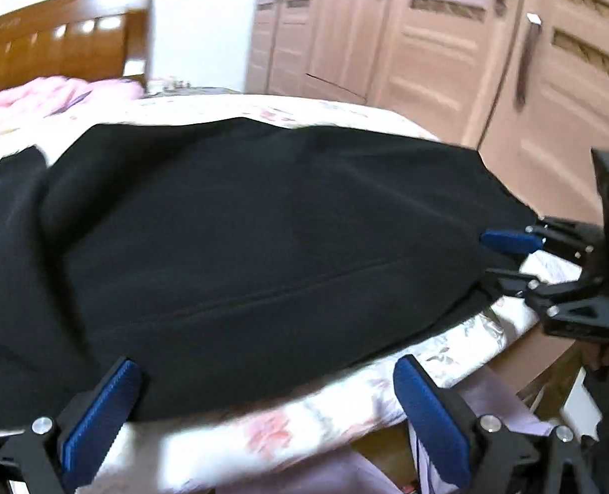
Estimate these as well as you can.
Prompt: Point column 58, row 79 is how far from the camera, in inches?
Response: 35.1 in

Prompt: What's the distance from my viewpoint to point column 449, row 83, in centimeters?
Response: 58.4 cm

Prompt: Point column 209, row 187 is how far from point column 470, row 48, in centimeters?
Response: 66.1 cm

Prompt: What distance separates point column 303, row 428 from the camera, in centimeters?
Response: 12.7 cm

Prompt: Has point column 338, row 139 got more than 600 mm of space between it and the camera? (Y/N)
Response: N

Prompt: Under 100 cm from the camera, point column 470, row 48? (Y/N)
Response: Y

